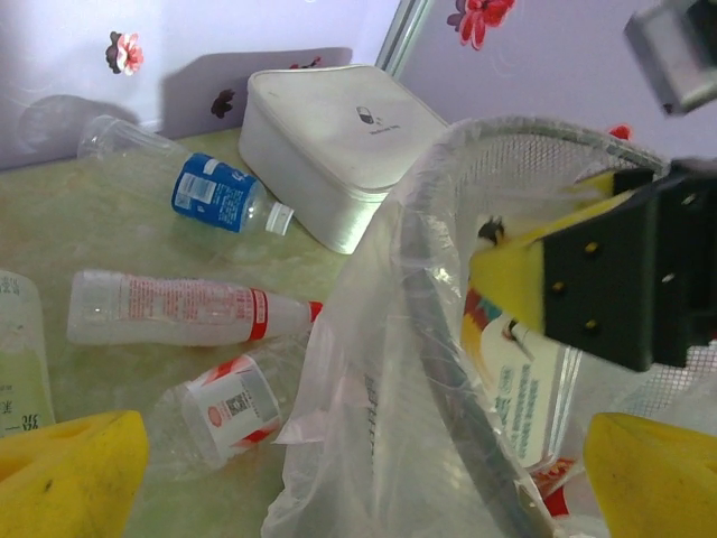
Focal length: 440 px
I'm teleoperating. How do I nudge the gripper in its own frame to get to the QR-code bottle at (217, 415)?
A: left by 3.8 inches; up by 6.0 inches; forward by 5.3 inches
B: left by 3.8 inches; down by 6.0 inches; forward by 5.3 inches
C: right by 3.8 inches; down by 6.0 inches; forward by 5.3 inches
D: right by 3.8 inches; up by 6.0 inches; forward by 5.3 inches
Answer: B
Tell me the sideways distance I'd have to cover to line up with the cream-labelled bottle at (26, 402).
A: right by 7.8 inches
B: left by 7.8 inches
Answer: B
Compute the lateral displacement of the white box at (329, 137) from the center of the fingertips.
A: right by 1.6 inches
B: left by 1.6 inches
Answer: B
How far ahead of your fingertips is the white box, counting only the way the gripper faces?
A: 11.1 inches
B: 25.3 inches
C: 16.7 inches
Answer: C
How much more must the gripper move forward for its fingers to be level with the cream-labelled bottle at (26, 402)?
A: 45.2 inches
B: 20.9 inches
C: 4.5 inches
D: 9.6 inches
Answer: C
How much further along its pointing direction must the tool tip go to reach the level of the white-labelled bottle at (115, 307)?
A: 14.3 inches
B: 7.3 inches
Answer: B
